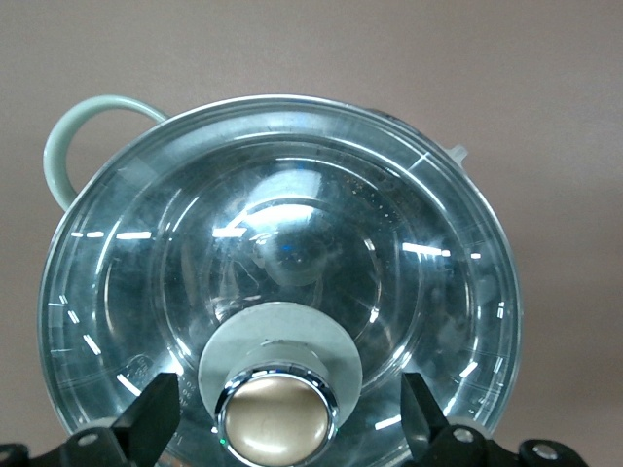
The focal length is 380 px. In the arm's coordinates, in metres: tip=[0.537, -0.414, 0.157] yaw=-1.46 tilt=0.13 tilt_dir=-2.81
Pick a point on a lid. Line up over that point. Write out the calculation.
Lid: at (318, 204)
Spot straight below the gripper: (290, 380)
Offset right in the image ≈ 0.015 m
Offset up in the image ≈ 0.071 m
Image right, in the arm's axes = (cos(yaw), sin(yaw)) = (cos(-1.46), sin(-1.46)) = (0.111, -0.994)
Image up, in the arm's axes = (-sin(yaw), cos(yaw)) = (0.994, 0.111)
Move = offset right × image right + offset up × image up = 0.015 × (0.111, -0.994) + 0.071 × (0.994, 0.111) = (0.072, -0.007) m
New position = tip + move = (0.537, -0.414) + (0.072, -0.007) = (0.609, -0.421) m
Length of the move = √(0.072² + (-0.007)²) = 0.072 m
Lined up before moving (within 0.02 m)? 0.072 ≥ 0.02, so no
